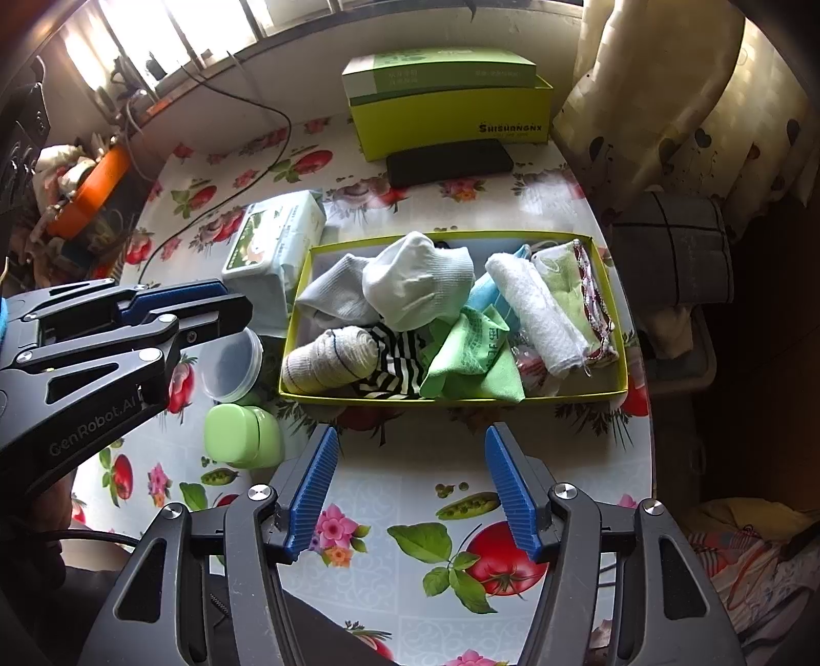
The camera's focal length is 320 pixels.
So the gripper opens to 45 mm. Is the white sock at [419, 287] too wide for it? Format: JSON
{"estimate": true}
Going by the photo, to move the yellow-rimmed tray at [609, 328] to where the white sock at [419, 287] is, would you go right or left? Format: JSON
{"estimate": "left"}
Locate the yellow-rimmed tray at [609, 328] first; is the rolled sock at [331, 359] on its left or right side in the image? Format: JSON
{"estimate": "left"}
